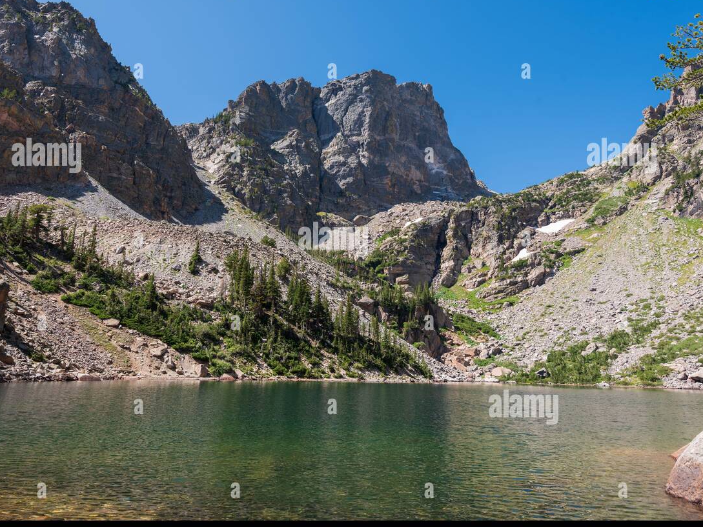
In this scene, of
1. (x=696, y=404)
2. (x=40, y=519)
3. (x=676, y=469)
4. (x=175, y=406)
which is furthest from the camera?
(x=696, y=404)

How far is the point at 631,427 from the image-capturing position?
40.2 metres

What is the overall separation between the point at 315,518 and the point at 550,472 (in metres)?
13.9

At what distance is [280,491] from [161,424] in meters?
15.8

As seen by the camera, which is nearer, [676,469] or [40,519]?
[40,519]

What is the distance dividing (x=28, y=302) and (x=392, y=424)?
179 feet

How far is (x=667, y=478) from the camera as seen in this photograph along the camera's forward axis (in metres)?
21.5

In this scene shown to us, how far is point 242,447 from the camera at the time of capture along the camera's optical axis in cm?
2449

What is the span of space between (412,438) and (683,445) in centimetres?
1826

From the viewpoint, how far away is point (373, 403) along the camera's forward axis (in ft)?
170

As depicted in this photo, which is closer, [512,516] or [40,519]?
[40,519]

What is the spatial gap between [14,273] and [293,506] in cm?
7104

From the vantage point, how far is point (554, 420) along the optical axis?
44.0 meters

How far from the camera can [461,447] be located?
28192mm

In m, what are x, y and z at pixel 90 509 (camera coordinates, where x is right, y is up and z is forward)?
(-8.24, -7.78, 13.94)

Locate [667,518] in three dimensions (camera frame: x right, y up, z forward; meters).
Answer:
(11.01, -8.92, 16.24)

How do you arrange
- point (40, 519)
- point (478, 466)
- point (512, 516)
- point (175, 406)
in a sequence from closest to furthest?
1. point (40, 519)
2. point (512, 516)
3. point (478, 466)
4. point (175, 406)

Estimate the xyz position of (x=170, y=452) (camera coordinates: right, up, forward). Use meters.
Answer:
(-9.04, -9.44, 22.24)

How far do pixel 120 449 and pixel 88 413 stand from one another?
11.3 metres

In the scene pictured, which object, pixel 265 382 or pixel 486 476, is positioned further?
pixel 265 382

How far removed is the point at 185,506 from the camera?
14834 millimetres

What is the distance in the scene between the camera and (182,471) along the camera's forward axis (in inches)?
751

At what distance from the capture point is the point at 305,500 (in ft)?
53.5
